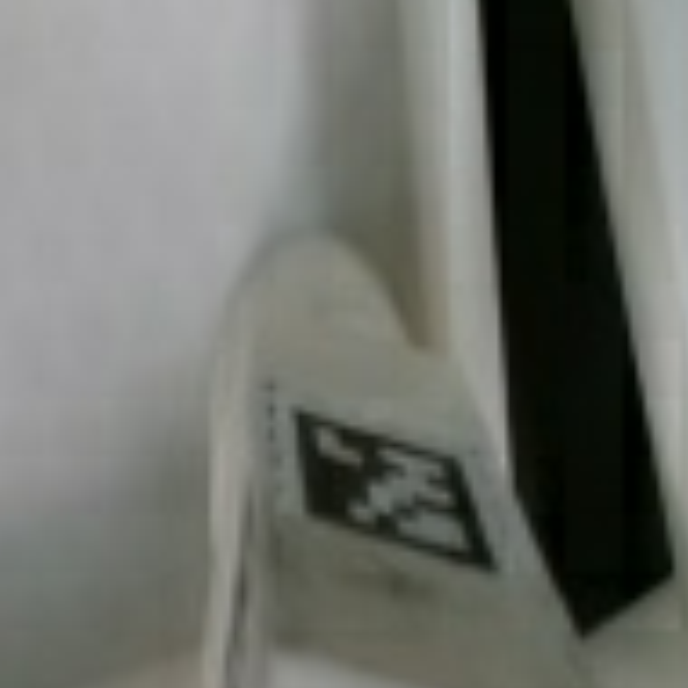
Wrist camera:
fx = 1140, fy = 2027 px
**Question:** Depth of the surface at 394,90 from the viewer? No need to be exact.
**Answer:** 18 centimeters.

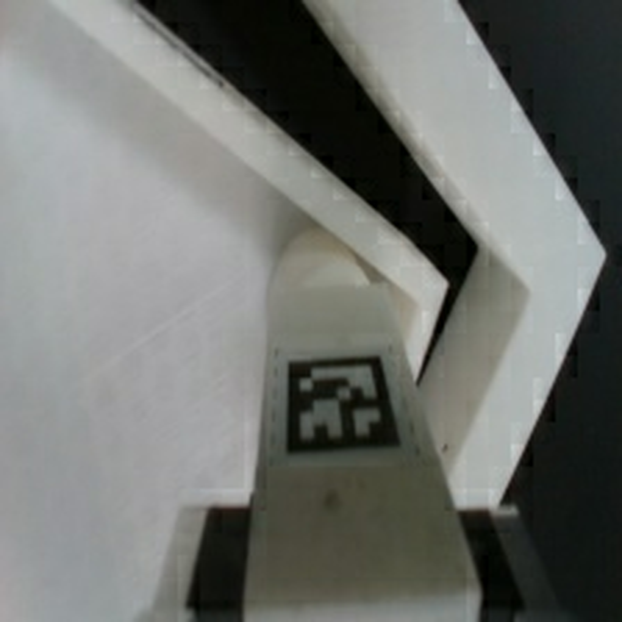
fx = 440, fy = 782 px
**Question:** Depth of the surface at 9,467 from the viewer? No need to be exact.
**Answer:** 14 centimeters.

